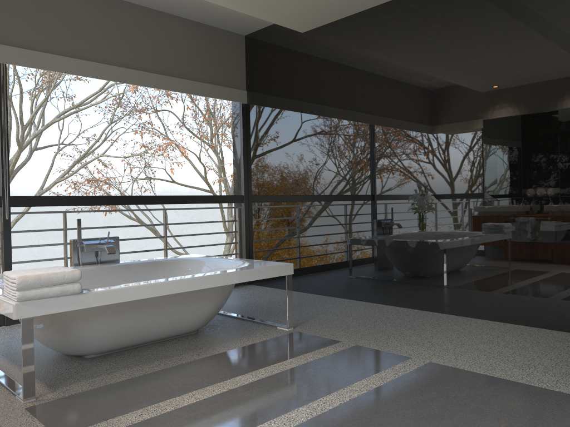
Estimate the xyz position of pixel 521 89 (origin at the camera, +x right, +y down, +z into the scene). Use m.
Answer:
(1.77, -0.89, 3.68)

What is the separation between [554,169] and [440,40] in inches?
56.3

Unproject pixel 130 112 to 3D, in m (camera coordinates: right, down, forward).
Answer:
(-5.63, -3.50, 17.99)

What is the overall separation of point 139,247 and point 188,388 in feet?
13.4

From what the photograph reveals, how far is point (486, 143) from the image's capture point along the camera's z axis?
3880mm

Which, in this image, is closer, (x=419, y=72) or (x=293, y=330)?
(x=293, y=330)

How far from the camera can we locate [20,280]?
2.42m

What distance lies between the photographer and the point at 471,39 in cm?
394

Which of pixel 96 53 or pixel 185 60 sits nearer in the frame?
pixel 96 53

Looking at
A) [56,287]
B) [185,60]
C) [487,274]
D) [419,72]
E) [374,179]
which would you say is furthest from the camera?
[185,60]

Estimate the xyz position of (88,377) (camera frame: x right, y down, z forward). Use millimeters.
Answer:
(-1110, 958, 2792)

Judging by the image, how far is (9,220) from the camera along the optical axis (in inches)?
162

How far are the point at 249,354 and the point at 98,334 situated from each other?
941 mm

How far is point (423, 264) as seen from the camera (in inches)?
169

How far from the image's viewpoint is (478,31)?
3904 mm

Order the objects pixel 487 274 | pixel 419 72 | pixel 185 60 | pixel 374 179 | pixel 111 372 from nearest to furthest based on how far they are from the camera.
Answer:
pixel 111 372, pixel 487 274, pixel 419 72, pixel 374 179, pixel 185 60

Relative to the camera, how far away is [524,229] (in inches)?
145

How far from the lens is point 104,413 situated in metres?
2.30

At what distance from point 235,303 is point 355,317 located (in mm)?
1299

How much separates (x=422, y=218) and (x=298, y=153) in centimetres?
164

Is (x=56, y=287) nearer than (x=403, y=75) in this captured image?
Yes

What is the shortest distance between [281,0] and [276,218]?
231cm

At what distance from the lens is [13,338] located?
3.69 m
